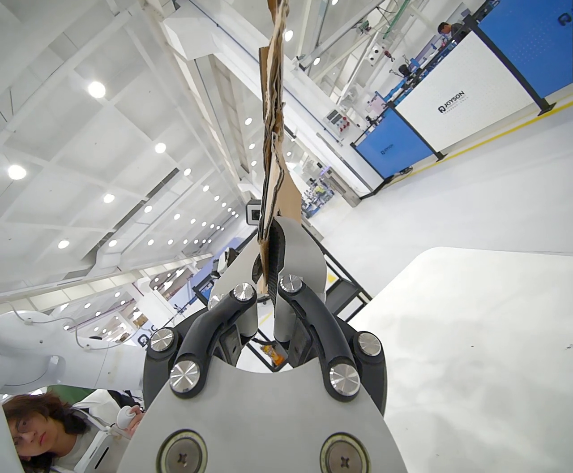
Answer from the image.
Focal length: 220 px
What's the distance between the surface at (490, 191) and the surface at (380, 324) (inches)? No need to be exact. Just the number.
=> 78
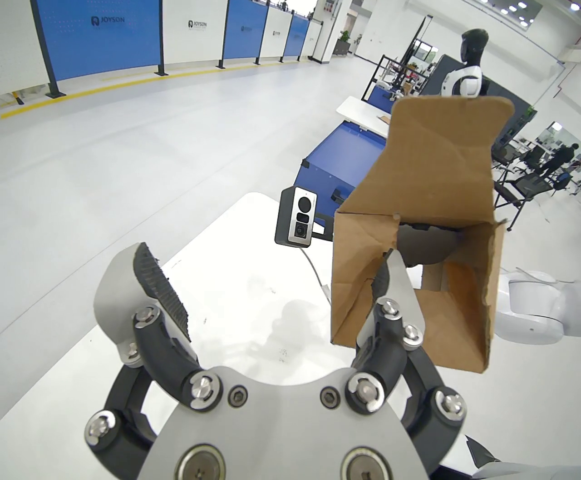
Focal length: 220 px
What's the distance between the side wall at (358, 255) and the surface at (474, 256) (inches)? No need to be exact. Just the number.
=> 2
